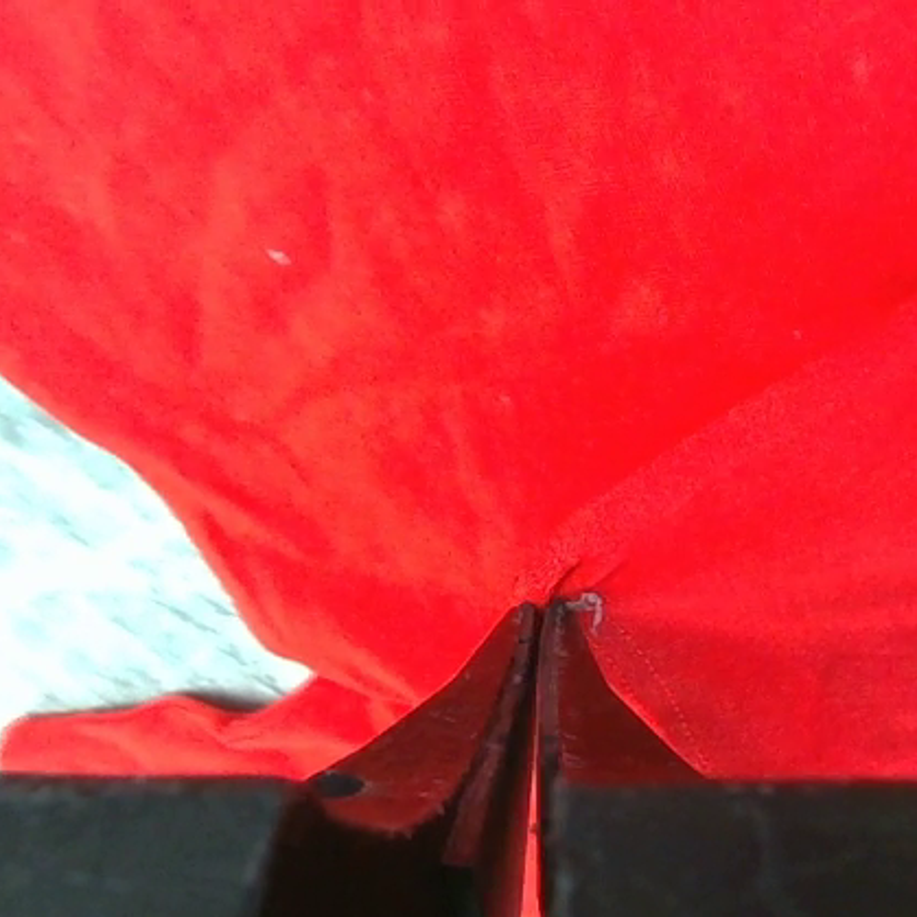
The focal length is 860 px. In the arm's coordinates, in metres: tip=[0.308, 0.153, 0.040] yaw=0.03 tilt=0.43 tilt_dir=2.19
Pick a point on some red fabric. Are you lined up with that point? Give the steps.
Red fabric: at (813, 333)
Going straight down, the gripper lands at: (557, 592)
Offset right in the image: about 0.039 m
Offset up in the image: about 0.047 m
Image right, in the arm's axes = (cos(yaw), sin(yaw)) = (cos(0.03), sin(0.03)) = (1.000, 0.030)
Image up, in the arm's axes = (-sin(yaw), cos(yaw)) = (-0.030, 1.000)
Move = offset right * image right + offset up * image up = 0.039 * (1.000, 0.030) + 0.047 * (-0.030, 1.000) = (0.038, 0.048) m
New position = tip + move = (0.308, 0.153) + (0.038, 0.048) = (0.346, 0.201) m
Distance to move = sqrt(0.038^2 + 0.048^2) = 0.061 m
Lined up (within 0.02 m)? 0.061 >= 0.02, so no
